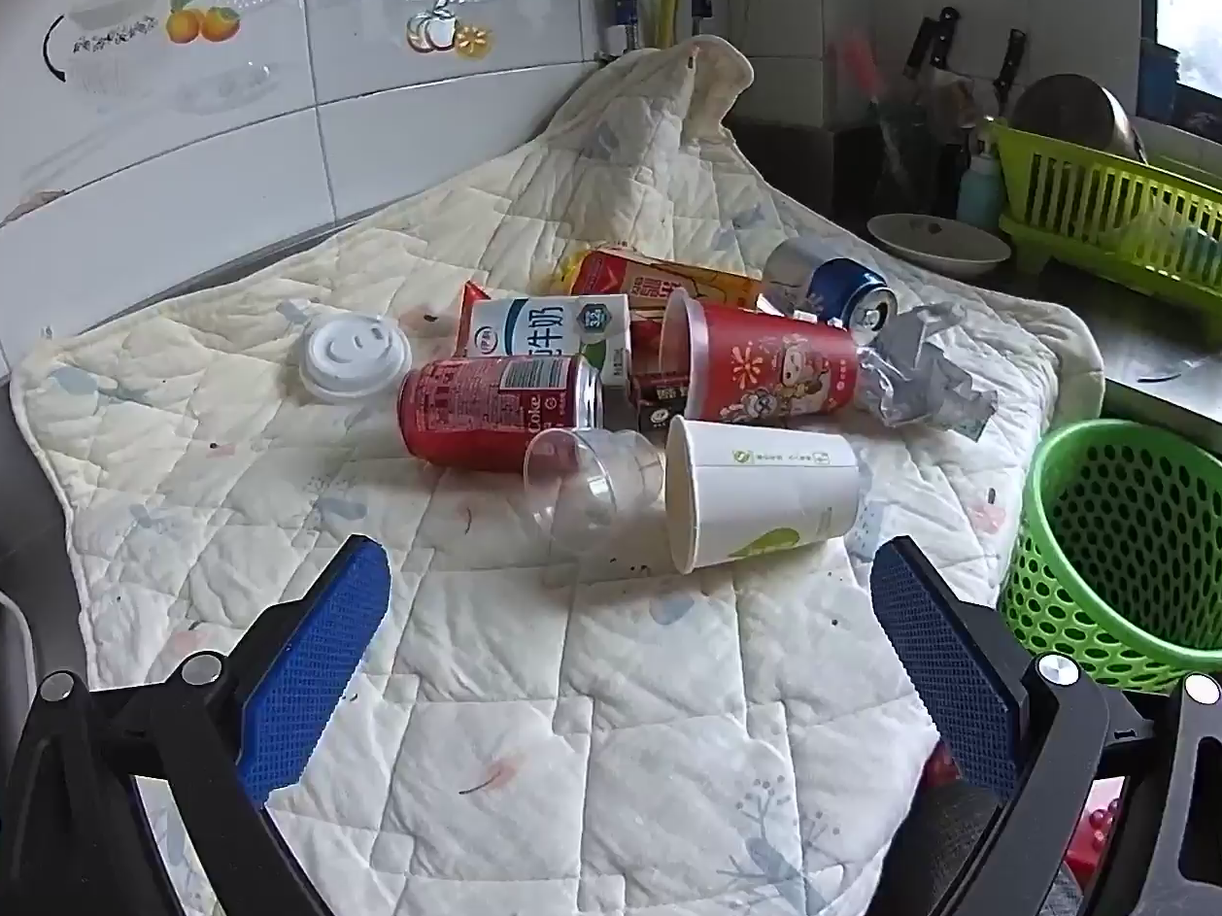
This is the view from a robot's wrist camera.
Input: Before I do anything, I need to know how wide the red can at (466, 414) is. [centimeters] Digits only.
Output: 6.6
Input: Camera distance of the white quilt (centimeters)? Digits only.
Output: 18.9
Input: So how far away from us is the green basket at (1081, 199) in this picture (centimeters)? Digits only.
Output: 53.2
